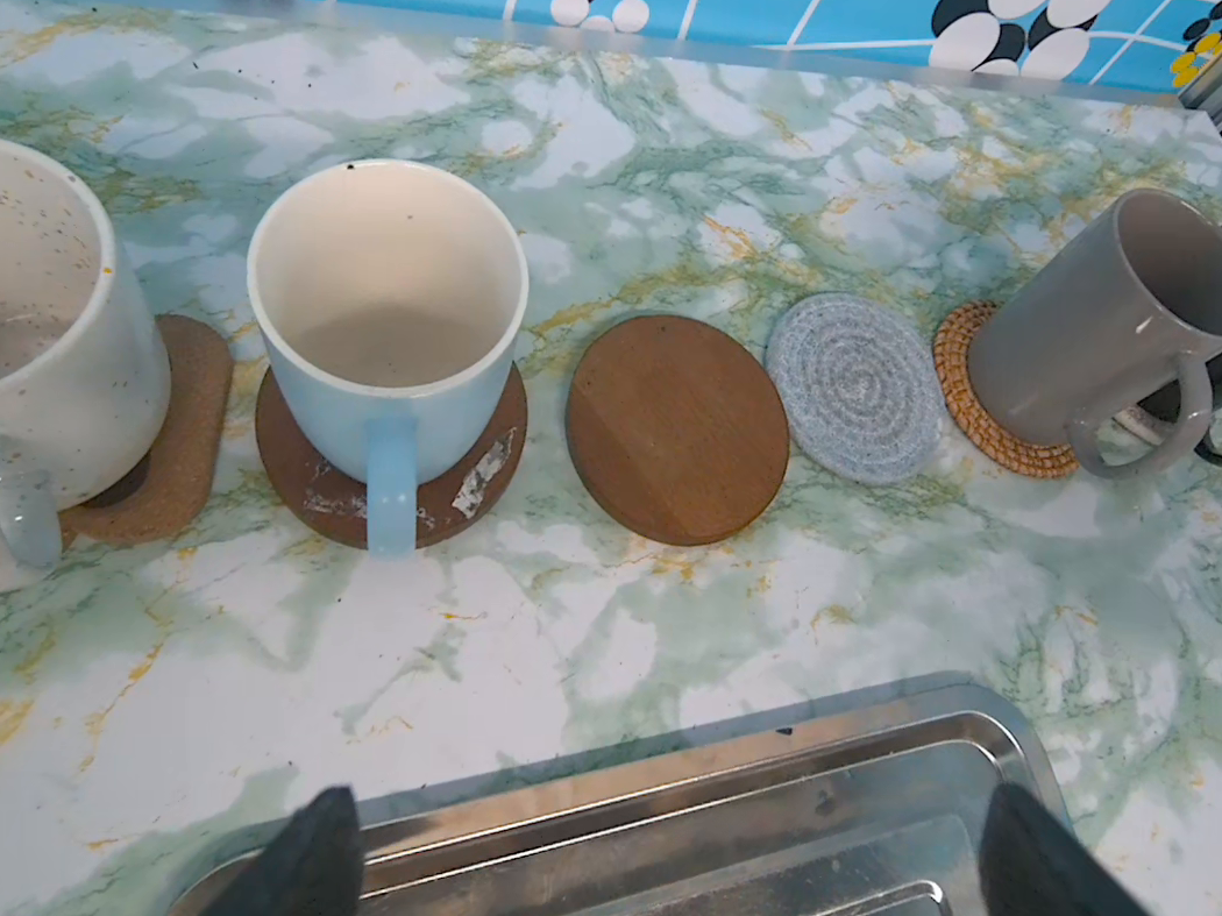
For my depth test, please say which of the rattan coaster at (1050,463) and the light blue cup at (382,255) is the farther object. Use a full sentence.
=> Depth comparison of the rattan coaster at (1050,463) and the light blue cup at (382,255): the farther is the rattan coaster.
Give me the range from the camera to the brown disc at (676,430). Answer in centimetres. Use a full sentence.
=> The z-distance from the camera to the brown disc at (676,430) is 36.8 cm.
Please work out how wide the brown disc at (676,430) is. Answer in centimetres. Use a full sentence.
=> The real width of the brown disc at (676,430) is roughly 10.8 cm.
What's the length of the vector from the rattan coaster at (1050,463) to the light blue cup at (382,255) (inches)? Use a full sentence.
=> In the real scene, the rattan coaster at (1050,463) and the light blue cup at (382,255) are separated by 14.1 in, point to point.
